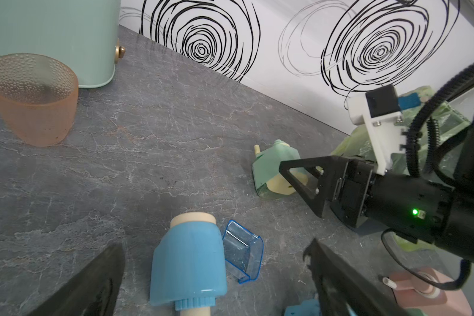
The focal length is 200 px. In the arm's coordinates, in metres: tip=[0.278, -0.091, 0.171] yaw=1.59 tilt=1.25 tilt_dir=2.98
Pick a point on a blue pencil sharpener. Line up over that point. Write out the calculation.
Blue pencil sharpener: pixel (188, 261)
Spot straight below the gripper: (137, 295)
Gap right in the image ≈ 0.020 m
Gap up in the image ≈ 0.016 m
Image right, in the arm's axes = (cos(yaw), sin(yaw)) = (cos(1.59), sin(1.59)) = (-0.019, 1.000)
Image up, in the arm's axes = (-sin(yaw), cos(yaw)) = (-1.000, -0.019)
Move = gap right · image right + gap up · image up = 0.020 · (-0.019, 1.000) + 0.016 · (-1.000, -0.019) = (-0.016, 0.020) m
Goal = tip + move = (0.278, -0.091) + (-0.016, 0.020) = (0.262, -0.071) m
Distance to move = √((-0.016)² + 0.020²) = 0.026 m
Lined up before moving (within 0.02 m)? 0.026 ≥ 0.02, so no
